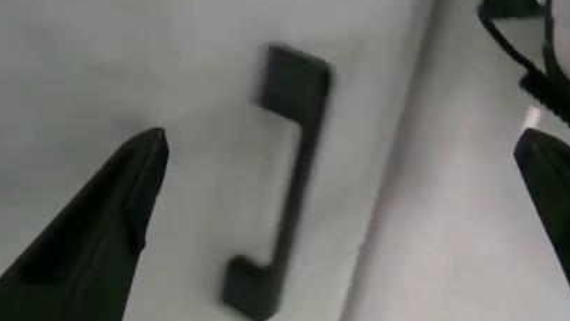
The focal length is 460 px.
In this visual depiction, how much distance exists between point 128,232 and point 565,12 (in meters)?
0.287

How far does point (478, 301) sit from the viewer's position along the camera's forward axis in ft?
1.695

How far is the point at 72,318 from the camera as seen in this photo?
0.249 ft

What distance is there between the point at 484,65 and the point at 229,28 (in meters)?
0.366

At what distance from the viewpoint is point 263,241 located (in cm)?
30.2

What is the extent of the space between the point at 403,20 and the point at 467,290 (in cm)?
32.6

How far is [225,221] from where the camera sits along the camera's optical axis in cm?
27.0

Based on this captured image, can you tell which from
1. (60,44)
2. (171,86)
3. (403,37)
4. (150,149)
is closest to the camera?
(150,149)

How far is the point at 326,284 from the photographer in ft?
1.343

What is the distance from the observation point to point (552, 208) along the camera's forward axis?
108 millimetres

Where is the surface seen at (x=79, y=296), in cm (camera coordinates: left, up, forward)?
(3.4, -2.2, 7.8)

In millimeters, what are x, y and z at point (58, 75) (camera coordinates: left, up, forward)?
(81, 30, 175)

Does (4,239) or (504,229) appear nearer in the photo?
(4,239)

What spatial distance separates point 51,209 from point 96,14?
7.8cm

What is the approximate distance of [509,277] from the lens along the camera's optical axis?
0.498m

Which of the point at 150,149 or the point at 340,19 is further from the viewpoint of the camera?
the point at 340,19

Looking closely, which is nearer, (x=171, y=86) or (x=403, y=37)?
(x=171, y=86)

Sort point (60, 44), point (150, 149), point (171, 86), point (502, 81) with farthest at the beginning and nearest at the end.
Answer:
point (502, 81)
point (171, 86)
point (60, 44)
point (150, 149)

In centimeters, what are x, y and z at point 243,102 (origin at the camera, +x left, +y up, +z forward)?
(2.1, 3.0, 25.1)

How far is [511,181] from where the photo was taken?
498mm

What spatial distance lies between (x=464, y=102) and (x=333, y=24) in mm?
275

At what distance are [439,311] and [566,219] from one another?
48.8 cm

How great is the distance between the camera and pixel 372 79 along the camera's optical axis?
0.350 m
